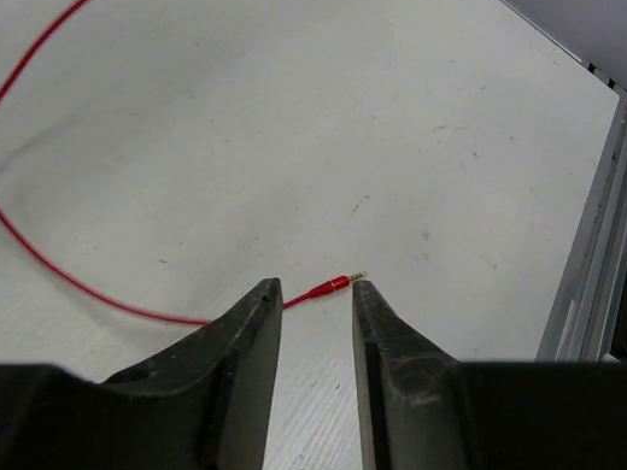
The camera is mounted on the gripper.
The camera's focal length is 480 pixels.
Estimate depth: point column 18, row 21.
Seen from the camera, point column 18, row 21 lies at a depth of 29.4 cm.
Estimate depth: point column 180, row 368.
Seen from the camera, point column 180, row 368 lies at a depth of 8.0 cm.
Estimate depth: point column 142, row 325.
Seen from the camera, point column 142, row 325 lies at a depth of 23.9 cm.
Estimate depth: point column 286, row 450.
Seen from the camera, point column 286, row 450 lies at a depth of 23.4 cm.
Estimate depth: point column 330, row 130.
Seen from the camera, point column 330, row 130 lies at a depth of 33.9 cm.
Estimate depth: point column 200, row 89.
Seen from the camera, point column 200, row 89 lies at a depth of 31.7 cm.
